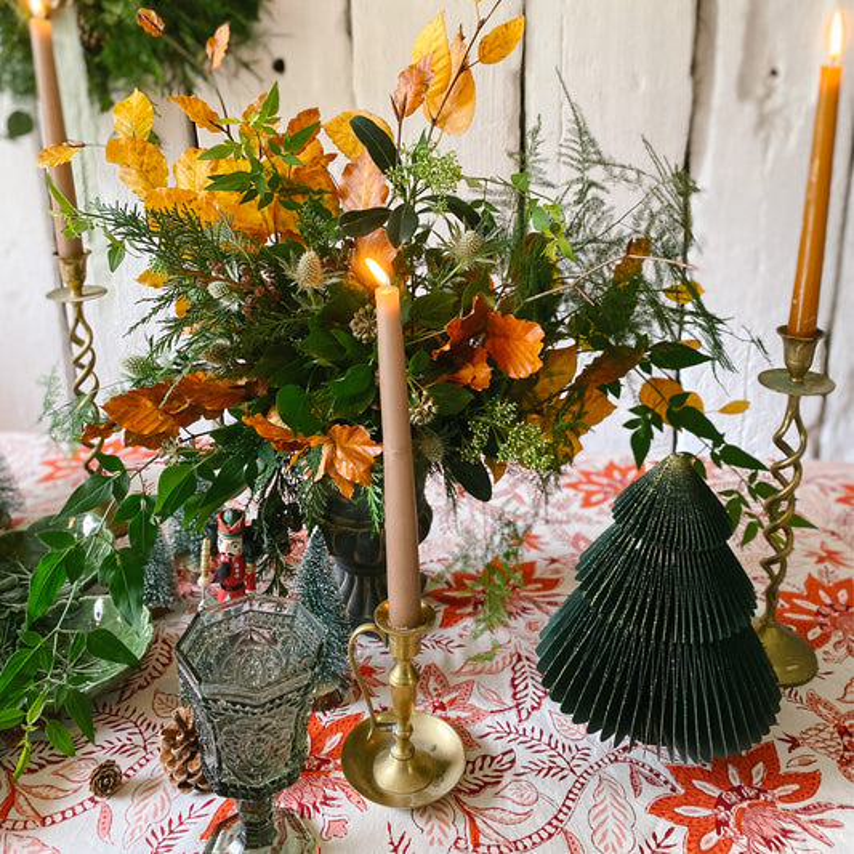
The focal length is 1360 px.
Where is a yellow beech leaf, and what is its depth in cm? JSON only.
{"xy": [439, 61], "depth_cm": 95.8}
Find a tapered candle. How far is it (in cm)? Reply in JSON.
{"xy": [396, 460], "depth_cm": 87.2}
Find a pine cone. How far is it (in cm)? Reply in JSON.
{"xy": [183, 752], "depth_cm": 98.0}
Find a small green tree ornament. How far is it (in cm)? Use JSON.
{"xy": [662, 627], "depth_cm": 97.1}
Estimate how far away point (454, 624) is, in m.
1.172
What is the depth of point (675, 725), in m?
0.973
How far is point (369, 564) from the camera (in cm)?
112.7
